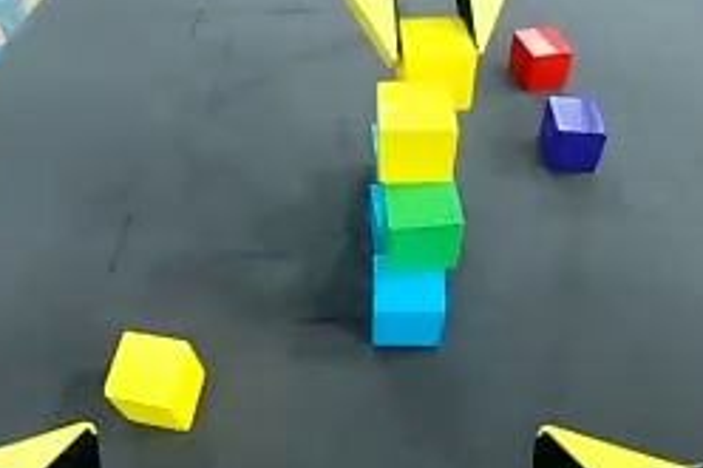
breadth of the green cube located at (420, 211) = 3.1 centimetres.
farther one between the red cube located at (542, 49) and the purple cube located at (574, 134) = The red cube.
